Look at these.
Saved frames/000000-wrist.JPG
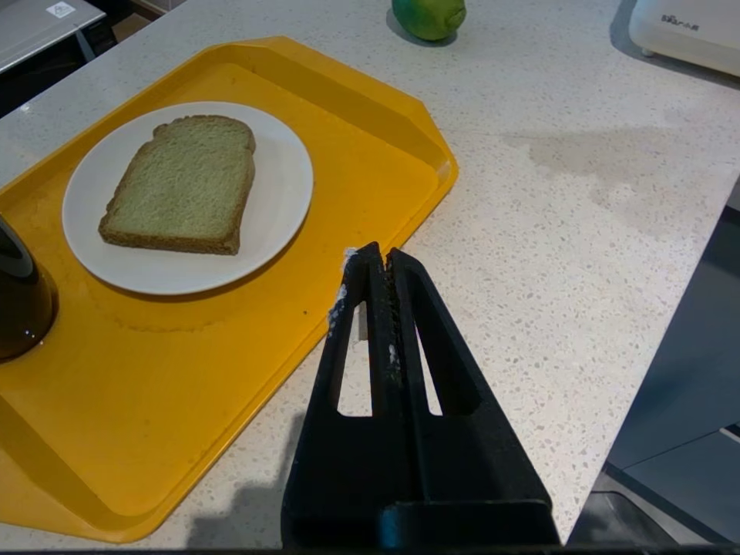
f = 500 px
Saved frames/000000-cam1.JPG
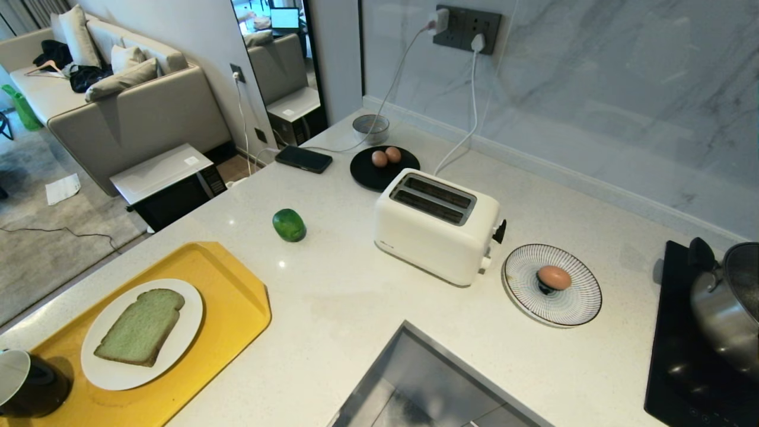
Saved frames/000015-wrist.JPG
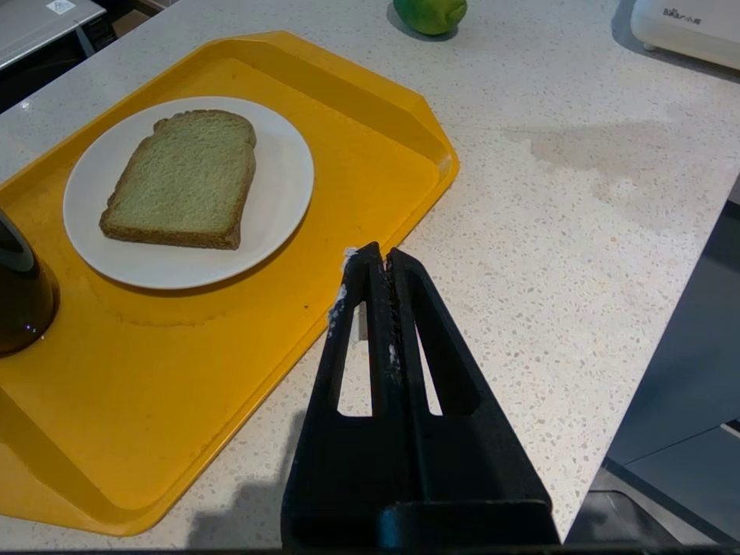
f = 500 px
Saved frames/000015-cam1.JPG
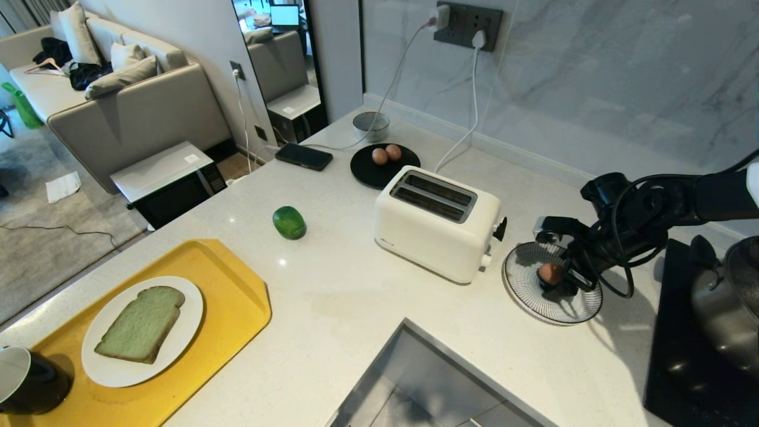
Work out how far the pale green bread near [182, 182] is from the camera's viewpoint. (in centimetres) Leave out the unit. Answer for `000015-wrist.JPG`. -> 38.8
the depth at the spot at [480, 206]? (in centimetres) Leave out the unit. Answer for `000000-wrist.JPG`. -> 42.9
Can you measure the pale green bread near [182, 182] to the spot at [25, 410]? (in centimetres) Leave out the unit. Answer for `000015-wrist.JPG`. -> 19.6
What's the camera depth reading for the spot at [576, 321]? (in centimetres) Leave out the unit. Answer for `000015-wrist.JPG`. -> 37.4
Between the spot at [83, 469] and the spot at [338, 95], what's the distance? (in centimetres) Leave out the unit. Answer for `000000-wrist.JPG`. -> 36.8
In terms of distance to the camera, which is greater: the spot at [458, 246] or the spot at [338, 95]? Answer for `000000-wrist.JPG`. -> spot at [338, 95]
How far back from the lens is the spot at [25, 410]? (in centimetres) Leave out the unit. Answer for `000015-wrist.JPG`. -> 31.8
